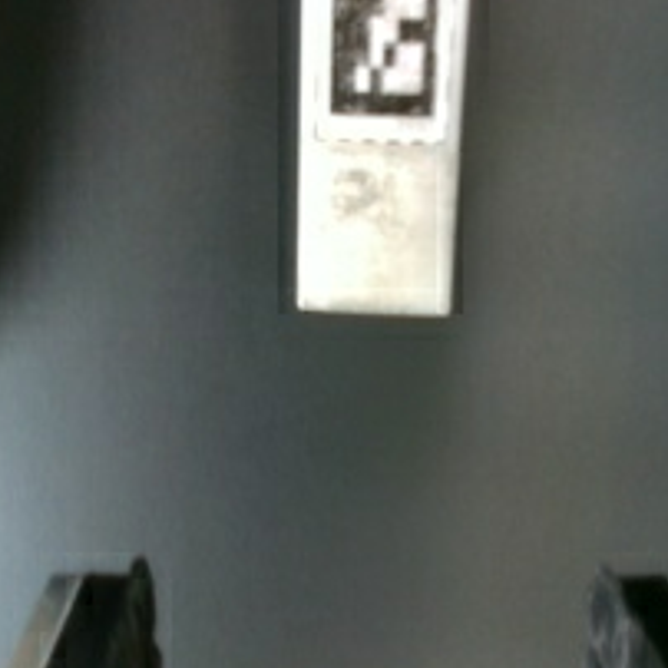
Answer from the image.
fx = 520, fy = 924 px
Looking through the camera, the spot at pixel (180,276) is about 129 millimeters away.
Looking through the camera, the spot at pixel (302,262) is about 103 millimeters away.
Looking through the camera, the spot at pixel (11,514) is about 133 millimeters away.
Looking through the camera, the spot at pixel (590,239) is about 137 millimeters away.
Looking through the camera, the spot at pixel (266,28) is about 123 millimeters away.
